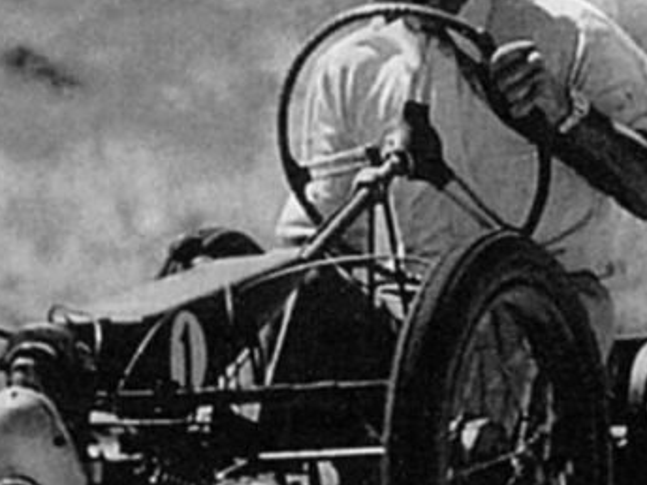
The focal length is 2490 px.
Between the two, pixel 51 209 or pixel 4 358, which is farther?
pixel 51 209

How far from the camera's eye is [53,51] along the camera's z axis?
14.4 ft

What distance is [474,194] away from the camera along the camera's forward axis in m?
4.02

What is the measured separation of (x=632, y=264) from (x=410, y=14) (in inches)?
22.9

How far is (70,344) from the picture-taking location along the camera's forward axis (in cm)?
361

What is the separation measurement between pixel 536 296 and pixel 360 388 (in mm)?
293

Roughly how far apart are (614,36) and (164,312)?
955 millimetres

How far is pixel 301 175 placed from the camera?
4.11m

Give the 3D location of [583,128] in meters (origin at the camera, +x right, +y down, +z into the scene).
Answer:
(0.42, -0.18, 4.02)

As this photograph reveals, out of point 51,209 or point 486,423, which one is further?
point 51,209

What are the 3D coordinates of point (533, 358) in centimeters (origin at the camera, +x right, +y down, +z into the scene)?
(31, 17, 373)

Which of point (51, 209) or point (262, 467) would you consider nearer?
point (262, 467)

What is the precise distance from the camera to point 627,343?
401 cm

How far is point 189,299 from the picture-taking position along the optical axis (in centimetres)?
372

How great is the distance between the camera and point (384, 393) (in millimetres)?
3665

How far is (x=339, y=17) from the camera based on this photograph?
12.7ft

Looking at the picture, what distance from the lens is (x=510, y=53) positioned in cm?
401

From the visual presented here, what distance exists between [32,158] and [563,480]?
1187mm

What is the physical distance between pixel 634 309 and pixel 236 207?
2.27 ft

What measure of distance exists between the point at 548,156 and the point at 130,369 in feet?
2.66

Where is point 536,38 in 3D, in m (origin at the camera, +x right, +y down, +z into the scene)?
(0.35, -0.33, 4.07)
